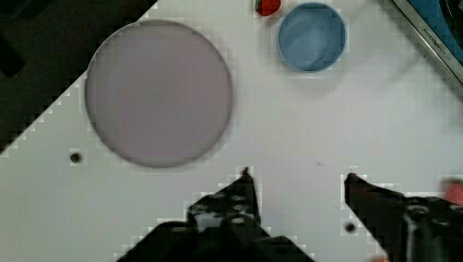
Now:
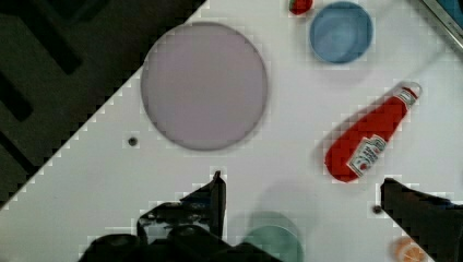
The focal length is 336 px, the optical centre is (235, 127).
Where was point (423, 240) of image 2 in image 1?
on the gripper
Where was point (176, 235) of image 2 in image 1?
on the gripper
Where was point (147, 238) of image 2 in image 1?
on the gripper
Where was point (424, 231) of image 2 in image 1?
on the gripper
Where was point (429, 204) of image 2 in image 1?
on the gripper
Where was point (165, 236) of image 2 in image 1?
on the gripper
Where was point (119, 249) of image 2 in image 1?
on the gripper
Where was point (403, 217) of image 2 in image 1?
on the gripper
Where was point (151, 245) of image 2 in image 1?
on the gripper
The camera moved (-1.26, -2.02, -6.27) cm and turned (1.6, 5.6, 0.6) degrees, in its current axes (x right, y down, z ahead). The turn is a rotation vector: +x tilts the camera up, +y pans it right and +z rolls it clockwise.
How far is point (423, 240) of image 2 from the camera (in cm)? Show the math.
In image 1: it moves with the camera, so can't triangulate
Estimated depth ≈ 13.5 cm
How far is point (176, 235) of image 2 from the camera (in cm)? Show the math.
In image 1: it moves with the camera, so can't triangulate
Estimated depth ≈ 10.1 cm
